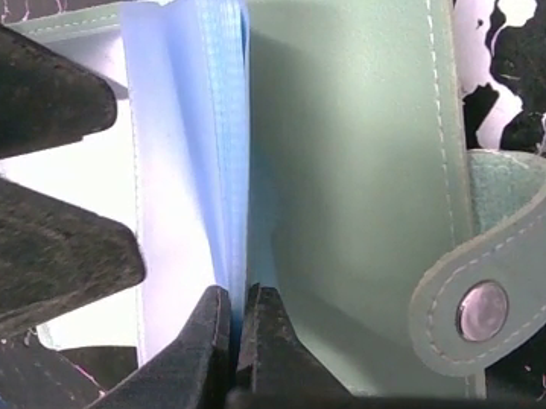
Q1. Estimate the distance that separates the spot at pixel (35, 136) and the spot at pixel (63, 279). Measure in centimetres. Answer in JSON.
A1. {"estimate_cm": 5.6}

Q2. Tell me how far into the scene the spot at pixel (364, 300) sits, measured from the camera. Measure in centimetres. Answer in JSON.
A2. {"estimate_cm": 13.8}

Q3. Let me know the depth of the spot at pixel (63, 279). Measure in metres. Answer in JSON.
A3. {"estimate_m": 0.116}

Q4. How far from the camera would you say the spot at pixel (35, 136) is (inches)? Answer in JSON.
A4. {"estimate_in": 6.2}

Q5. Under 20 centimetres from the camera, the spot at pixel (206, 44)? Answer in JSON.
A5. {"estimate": true}

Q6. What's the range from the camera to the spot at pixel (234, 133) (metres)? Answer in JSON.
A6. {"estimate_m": 0.124}

